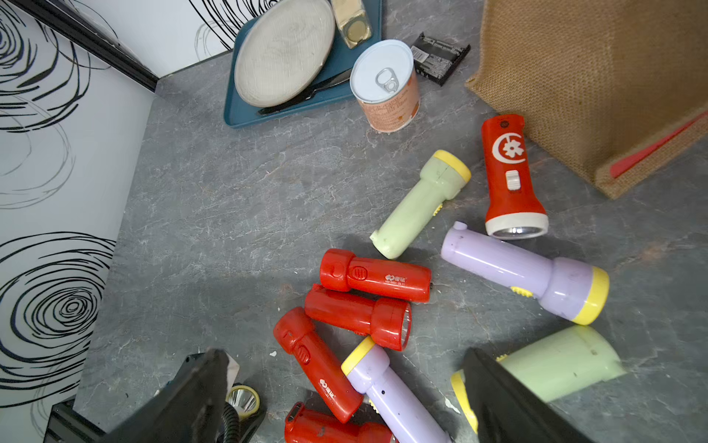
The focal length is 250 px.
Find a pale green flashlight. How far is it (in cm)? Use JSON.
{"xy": [421, 203], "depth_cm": 26.1}
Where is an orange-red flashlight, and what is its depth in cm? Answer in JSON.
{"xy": [512, 172], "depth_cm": 23.0}
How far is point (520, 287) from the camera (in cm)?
21.4
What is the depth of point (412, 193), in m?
0.270
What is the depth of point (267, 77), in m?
0.432
